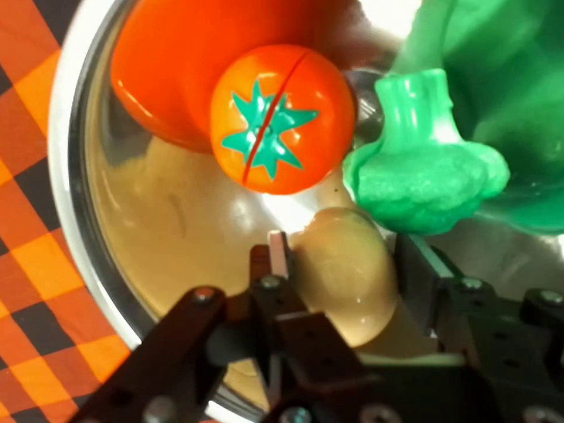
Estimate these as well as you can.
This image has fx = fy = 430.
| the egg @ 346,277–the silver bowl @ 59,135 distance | 108 millimetres |
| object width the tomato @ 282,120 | 56 millimetres |
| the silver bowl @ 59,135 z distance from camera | 146 millimetres |
